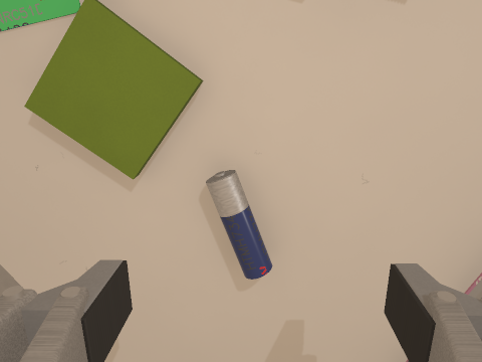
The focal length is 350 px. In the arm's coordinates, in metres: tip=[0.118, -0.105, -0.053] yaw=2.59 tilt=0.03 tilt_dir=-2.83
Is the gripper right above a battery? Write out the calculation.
Battery: pixel (239, 223)
Going straight down, the gripper lands at: (256, 229)
Offset right in the picture ≈ -0.008 m
Offset up in the picture ≈ 0.005 m
Picture right, in the arm's axes = (cos(yaw), sin(yaw)) = (cos(2.59), sin(2.59)) = (-0.852, 0.524)
Picture up, in the arm's axes = (-sin(yaw), cos(yaw)) = (-0.524, -0.852)
Move = offset right * picture right + offset up * picture up = -0.008 * (-0.852, 0.524) + 0.005 * (-0.524, -0.852) = (0.004, -0.008) m
Goal = tip + move = (0.118, -0.105) + (0.004, -0.008) = (0.122, -0.113) m
Length of the move = sqrt(0.004^2 + (-0.008)^2) = 0.009 m
Lined up (within 0.02 m)? 0.009 < 0.02, so yes
